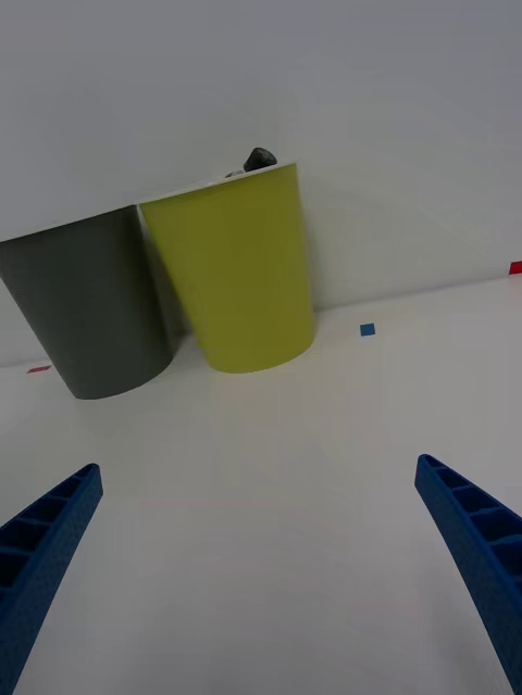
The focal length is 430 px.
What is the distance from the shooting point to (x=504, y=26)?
50.3cm

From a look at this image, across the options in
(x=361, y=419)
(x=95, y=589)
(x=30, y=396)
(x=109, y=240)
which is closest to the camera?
(x=95, y=589)

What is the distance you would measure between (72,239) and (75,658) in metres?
0.39

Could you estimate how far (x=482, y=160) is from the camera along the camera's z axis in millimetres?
571

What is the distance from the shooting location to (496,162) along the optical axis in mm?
571

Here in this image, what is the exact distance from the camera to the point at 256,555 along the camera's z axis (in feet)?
0.96

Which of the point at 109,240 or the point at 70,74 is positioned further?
the point at 70,74

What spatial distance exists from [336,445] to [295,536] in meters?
0.10

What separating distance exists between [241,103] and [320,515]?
1.718 ft

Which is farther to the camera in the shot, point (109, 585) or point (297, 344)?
point (297, 344)

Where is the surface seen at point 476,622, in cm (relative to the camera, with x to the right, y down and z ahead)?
(11.4, 14.5, 22.2)

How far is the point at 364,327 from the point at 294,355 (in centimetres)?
11.3

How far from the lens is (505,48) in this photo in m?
0.51

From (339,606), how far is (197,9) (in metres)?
0.65

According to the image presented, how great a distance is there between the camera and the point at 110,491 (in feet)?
1.29

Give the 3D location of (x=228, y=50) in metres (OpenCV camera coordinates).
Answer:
(-0.039, -0.382, 0.541)

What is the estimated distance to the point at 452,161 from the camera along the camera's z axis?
0.57 metres

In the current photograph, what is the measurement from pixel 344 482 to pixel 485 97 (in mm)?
521

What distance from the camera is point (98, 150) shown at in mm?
615

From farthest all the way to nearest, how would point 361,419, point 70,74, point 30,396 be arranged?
point 30,396, point 70,74, point 361,419

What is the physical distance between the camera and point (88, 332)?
0.53m

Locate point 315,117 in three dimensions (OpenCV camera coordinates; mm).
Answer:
(75, -309, 567)

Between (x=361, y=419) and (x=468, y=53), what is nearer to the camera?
(x=361, y=419)
